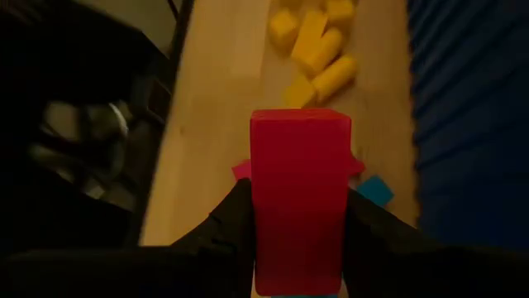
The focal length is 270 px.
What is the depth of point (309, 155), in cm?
7.7
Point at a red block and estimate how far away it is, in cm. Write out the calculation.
Pixel: (300, 137)
Opposite edges: (252, 203), (345, 201)
Size in the image = √((345 - 252)² + (203 - 201)²) = 93 px
Real size ≈ 2.8 cm
Depth = focal length × real size / size in the image = 270 × 2.8 / 93 = 8.1 cm
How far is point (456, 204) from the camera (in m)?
0.224
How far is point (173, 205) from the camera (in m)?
0.333
